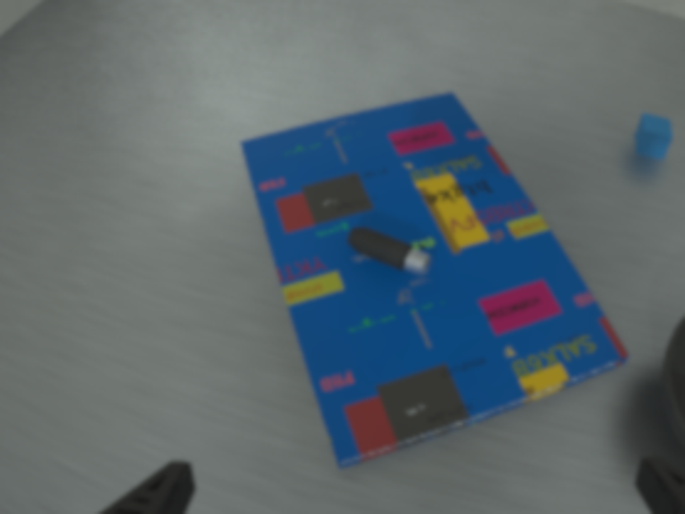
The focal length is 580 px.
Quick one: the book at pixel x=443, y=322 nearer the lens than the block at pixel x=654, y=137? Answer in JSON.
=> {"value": true}
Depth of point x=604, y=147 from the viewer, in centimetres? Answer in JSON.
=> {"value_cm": 40.7}
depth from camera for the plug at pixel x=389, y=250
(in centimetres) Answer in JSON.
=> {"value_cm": 32.7}
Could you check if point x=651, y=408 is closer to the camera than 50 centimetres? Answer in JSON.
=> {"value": true}
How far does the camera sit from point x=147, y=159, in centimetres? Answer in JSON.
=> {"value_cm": 43.0}
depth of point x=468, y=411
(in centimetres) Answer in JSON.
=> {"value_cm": 27.9}
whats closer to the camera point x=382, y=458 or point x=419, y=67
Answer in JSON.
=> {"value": "point x=382, y=458"}
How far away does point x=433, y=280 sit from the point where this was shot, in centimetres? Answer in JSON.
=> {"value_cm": 33.0}
